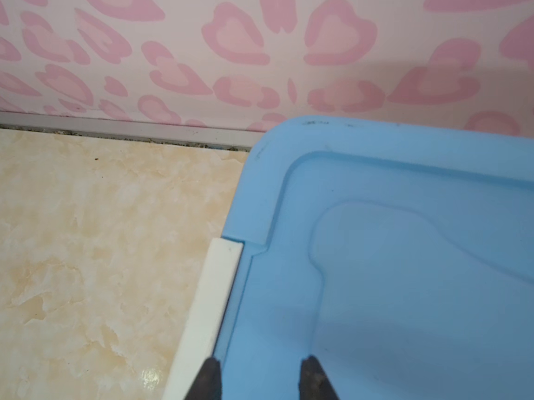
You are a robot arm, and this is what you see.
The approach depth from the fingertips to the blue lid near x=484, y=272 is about four centimetres.
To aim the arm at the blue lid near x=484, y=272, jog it ten centimetres to the right and zero centimetres up.
